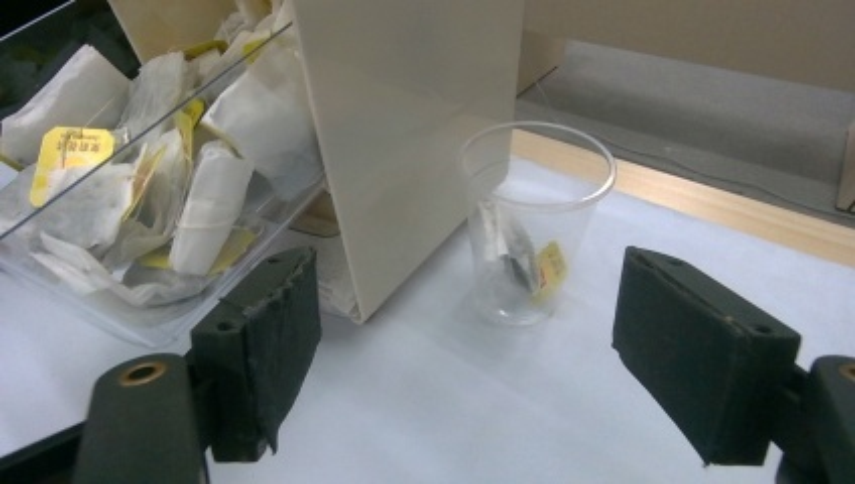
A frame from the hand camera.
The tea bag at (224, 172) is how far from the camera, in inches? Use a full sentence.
The tea bag at (224, 172) has a depth from the camera of 5.4 inches.
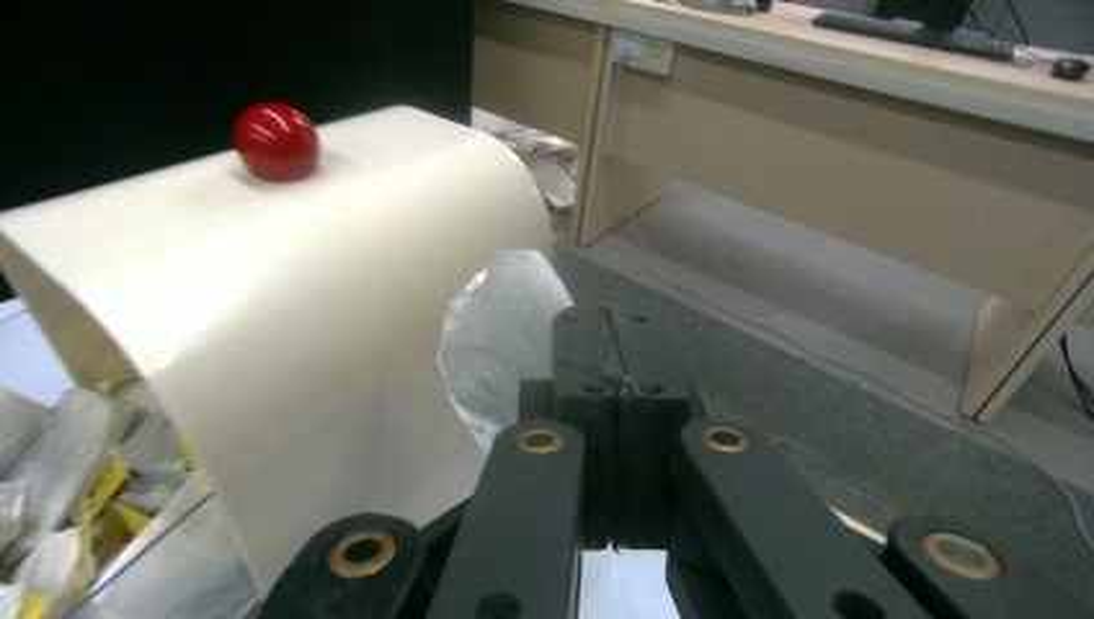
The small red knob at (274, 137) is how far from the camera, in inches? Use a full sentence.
The small red knob at (274, 137) has a depth from the camera of 7.0 inches.
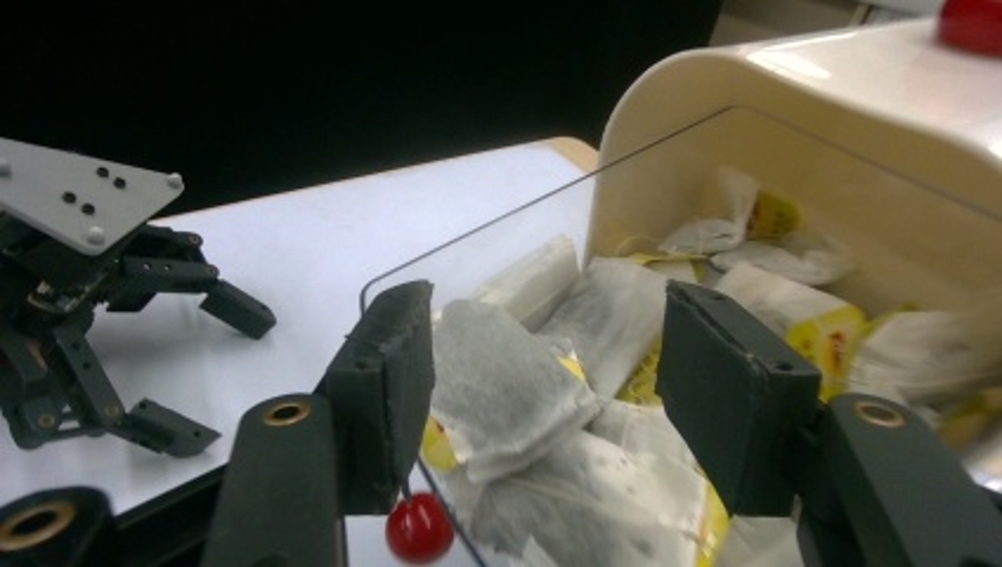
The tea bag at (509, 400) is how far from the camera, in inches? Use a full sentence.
The tea bag at (509, 400) has a depth from the camera of 5.2 inches.
